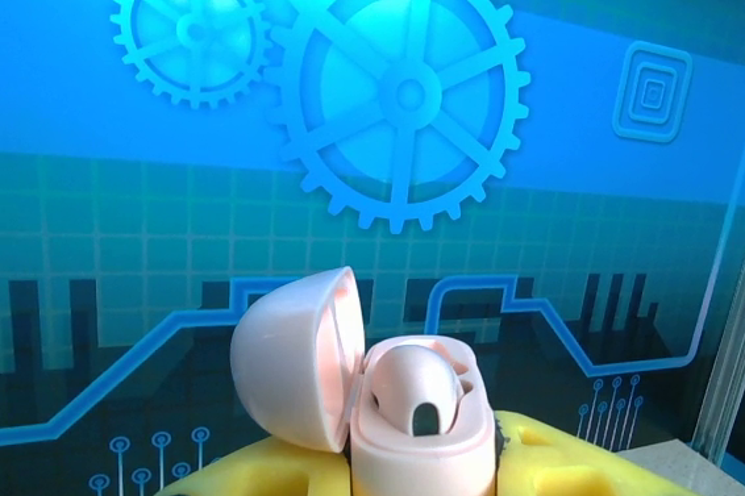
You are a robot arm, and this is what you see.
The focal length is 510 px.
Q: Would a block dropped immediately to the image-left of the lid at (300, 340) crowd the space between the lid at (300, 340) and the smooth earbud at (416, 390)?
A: No.
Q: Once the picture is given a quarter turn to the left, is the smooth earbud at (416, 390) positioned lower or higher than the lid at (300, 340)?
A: Higher.
